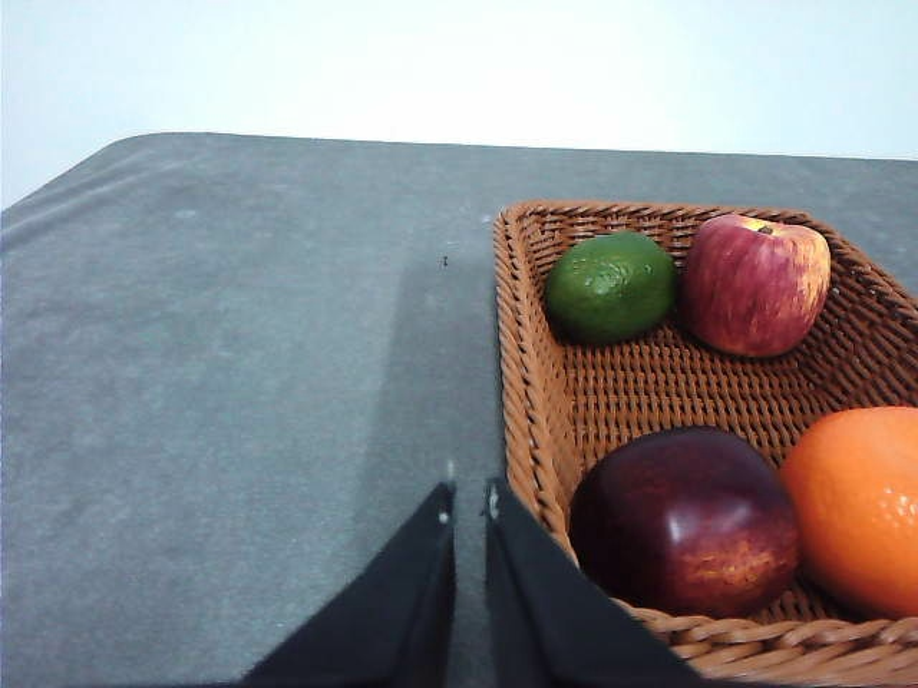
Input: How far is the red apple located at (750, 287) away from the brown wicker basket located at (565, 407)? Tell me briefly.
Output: About 4.3 inches, straight-line.
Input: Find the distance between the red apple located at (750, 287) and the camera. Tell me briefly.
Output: 12.6 inches.
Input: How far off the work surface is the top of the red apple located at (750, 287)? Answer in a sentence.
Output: It reaches 3.2 inches.
